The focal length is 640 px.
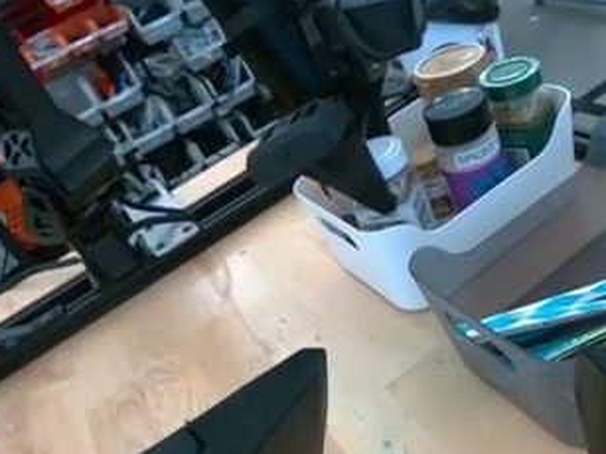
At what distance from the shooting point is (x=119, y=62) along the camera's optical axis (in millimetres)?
2209

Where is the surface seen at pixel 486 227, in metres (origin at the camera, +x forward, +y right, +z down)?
(0.444, 0.132, 0.001)

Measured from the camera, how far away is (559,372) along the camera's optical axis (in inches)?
10.90

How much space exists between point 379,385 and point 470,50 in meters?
0.277

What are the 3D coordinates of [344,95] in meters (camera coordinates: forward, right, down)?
(0.419, 0.028, -0.085)

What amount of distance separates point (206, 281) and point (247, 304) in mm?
79

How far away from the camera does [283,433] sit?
7.7 centimetres

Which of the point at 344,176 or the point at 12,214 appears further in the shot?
the point at 12,214

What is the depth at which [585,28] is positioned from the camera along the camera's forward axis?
279.5 cm

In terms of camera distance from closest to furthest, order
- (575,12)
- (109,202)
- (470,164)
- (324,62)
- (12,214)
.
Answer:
(324,62) → (470,164) → (109,202) → (12,214) → (575,12)

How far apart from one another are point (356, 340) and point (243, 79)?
1998 millimetres

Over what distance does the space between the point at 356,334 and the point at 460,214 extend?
0.117m

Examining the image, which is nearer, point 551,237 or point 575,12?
point 551,237

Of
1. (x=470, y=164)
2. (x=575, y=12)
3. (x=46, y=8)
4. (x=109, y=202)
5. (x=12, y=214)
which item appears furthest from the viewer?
(x=575, y=12)

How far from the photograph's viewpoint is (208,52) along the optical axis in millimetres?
2272

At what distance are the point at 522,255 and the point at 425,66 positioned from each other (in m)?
0.182

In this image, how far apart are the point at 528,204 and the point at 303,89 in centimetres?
18.9

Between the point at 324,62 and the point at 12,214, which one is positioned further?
the point at 12,214

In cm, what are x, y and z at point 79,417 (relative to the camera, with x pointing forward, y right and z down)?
(52.9, -17.7, 15.4)

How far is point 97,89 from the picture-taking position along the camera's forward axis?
222.0 centimetres

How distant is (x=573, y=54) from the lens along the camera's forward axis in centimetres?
262.5

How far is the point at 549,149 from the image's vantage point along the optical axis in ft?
1.491

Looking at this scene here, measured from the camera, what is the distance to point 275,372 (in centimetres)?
9.4
